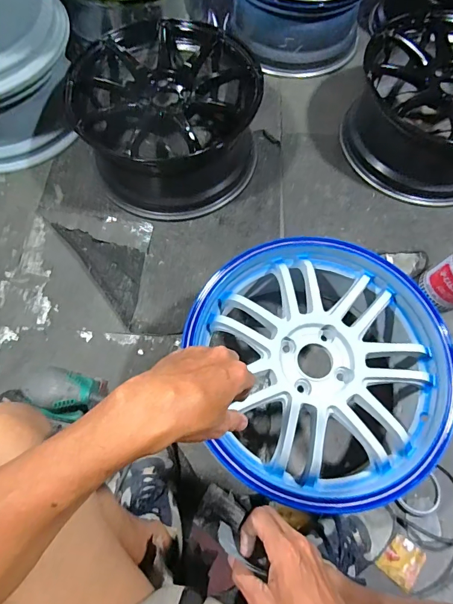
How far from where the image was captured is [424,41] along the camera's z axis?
938 millimetres

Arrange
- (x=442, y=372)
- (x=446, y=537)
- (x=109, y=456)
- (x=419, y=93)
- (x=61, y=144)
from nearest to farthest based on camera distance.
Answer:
(x=109, y=456), (x=442, y=372), (x=446, y=537), (x=419, y=93), (x=61, y=144)

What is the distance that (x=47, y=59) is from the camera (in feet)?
2.927

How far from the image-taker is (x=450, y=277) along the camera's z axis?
75.8 centimetres

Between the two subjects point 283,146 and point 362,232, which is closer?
point 362,232

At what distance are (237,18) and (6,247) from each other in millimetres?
917

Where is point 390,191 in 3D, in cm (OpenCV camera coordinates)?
(40.9, -27.7, 95.6)

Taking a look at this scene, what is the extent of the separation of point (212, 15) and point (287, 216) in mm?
752

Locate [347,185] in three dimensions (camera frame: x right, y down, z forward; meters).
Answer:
(0.308, -0.297, 0.973)

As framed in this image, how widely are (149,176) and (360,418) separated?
69.2cm

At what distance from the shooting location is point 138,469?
2.191ft

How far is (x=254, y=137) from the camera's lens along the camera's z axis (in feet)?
3.314

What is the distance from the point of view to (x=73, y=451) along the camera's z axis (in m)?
0.260

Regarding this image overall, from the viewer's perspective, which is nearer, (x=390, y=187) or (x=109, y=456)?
(x=109, y=456)

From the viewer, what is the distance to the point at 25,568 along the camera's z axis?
26.3 cm

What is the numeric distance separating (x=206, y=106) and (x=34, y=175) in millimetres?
486

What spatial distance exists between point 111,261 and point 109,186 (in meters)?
0.211

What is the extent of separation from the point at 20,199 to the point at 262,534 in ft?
3.091

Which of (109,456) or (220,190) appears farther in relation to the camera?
(220,190)

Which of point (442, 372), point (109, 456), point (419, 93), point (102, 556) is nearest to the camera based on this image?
point (109, 456)

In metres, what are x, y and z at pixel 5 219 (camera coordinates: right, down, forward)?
(-0.549, -0.204, 0.947)

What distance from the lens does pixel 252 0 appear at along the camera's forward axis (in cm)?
103.3

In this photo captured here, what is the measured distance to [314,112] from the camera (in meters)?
1.071
